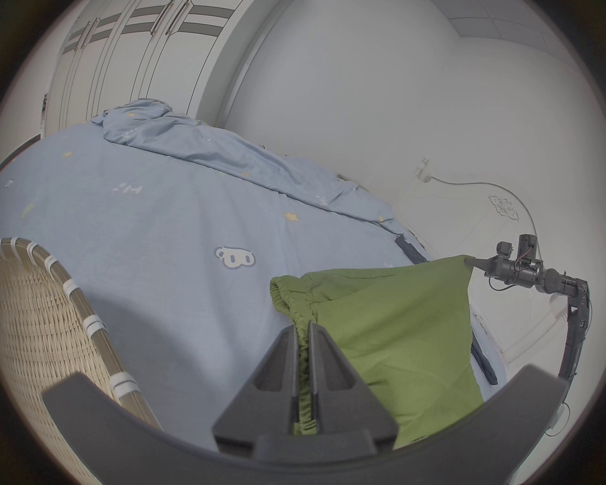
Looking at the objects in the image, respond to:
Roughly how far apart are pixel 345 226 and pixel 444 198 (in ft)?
3.179

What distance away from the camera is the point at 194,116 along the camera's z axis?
62.5cm

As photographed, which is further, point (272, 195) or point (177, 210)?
point (272, 195)

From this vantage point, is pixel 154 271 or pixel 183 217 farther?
pixel 183 217

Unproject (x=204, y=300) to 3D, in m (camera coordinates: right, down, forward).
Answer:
(-0.096, 0.057, 0.141)

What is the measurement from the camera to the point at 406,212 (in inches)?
45.56

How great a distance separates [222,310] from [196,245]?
0.303ft

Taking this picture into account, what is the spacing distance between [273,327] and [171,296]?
10.6 cm

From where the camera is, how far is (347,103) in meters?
1.112

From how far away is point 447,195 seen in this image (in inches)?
34.08

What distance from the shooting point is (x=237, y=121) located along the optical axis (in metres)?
1.072

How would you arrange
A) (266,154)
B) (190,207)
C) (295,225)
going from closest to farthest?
(190,207), (295,225), (266,154)

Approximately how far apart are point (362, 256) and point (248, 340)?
327 mm

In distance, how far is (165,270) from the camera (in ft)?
0.455

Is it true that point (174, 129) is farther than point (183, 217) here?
Yes

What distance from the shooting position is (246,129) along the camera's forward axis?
3.725 feet

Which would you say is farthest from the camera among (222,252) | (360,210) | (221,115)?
(221,115)

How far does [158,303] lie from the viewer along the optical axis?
11.3 centimetres

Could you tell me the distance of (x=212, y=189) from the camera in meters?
0.293

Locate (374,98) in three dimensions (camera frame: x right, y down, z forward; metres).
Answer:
(0.641, -1.283, 1.090)

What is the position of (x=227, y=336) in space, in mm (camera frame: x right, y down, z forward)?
(-68, 85, 128)

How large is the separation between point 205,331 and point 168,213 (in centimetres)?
17.6

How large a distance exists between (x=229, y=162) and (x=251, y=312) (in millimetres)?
395
